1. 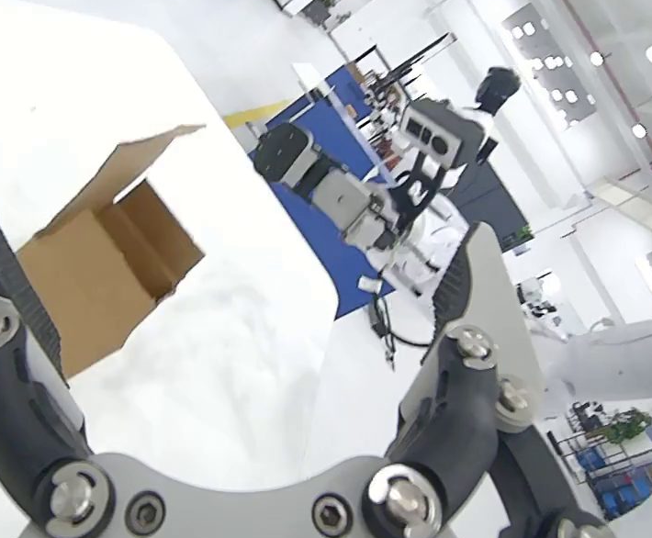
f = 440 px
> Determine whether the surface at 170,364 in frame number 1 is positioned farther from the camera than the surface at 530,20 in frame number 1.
no
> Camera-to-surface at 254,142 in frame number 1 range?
3056 millimeters
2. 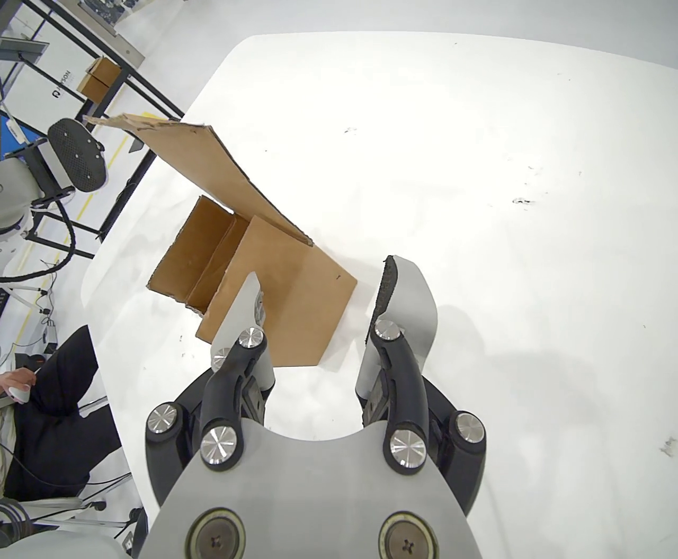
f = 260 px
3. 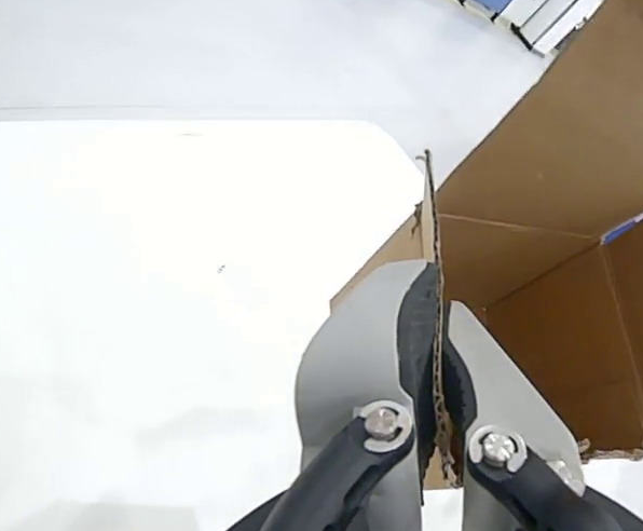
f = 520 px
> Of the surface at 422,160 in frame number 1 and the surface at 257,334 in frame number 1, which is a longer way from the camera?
the surface at 257,334 in frame number 1
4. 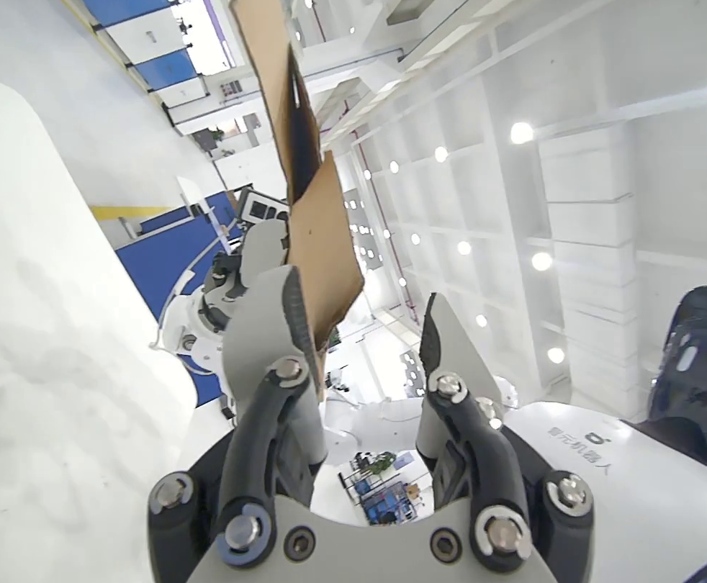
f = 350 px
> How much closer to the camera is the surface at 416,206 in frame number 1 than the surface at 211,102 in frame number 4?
5824 millimeters
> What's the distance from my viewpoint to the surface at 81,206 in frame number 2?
2044 millimeters
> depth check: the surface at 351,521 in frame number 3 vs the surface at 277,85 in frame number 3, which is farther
the surface at 277,85 in frame number 3
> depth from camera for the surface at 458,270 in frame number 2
180 millimeters
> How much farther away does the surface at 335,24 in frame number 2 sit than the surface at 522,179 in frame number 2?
1174 millimeters
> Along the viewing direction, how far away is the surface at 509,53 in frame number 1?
6198 millimeters
